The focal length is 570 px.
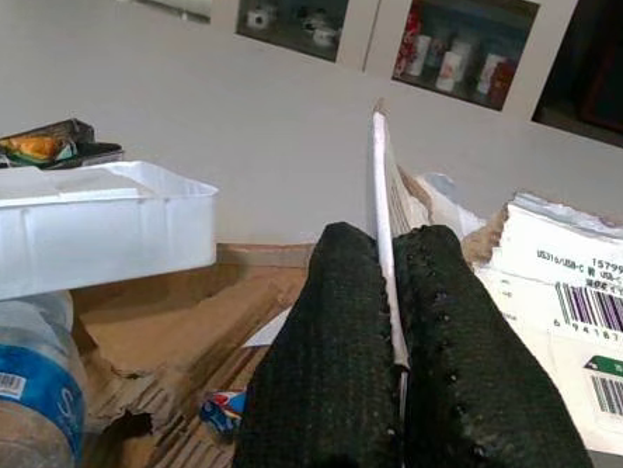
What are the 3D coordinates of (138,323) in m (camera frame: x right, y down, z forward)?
(-0.067, 0.035, 0.226)

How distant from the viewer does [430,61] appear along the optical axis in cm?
107.9

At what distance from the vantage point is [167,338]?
0.722ft

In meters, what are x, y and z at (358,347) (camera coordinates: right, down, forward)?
(0.005, 0.013, 0.064)

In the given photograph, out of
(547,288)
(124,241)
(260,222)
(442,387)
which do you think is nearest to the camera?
(442,387)

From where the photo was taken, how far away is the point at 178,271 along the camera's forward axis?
260 mm

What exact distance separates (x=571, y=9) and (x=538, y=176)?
0.621 meters

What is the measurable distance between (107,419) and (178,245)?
3.36 inches

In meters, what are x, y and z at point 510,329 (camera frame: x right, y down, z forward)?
(0.024, 0.012, 0.069)

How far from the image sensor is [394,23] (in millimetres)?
1052

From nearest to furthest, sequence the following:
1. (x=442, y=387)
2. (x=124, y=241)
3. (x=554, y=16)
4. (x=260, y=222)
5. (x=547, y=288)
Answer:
(x=442, y=387), (x=547, y=288), (x=124, y=241), (x=260, y=222), (x=554, y=16)

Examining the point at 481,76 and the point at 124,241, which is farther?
the point at 481,76

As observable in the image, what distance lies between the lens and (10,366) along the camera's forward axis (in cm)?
15.2

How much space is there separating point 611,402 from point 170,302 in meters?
0.169

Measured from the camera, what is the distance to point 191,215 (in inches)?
9.92

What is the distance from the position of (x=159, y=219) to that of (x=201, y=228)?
0.063ft

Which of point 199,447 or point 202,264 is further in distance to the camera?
point 202,264

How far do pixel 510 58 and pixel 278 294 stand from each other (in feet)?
3.068

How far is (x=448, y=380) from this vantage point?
0.205 ft

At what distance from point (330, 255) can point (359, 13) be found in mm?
1072

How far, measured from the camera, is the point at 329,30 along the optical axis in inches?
43.68

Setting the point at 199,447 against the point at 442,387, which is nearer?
the point at 442,387

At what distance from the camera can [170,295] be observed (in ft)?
0.811
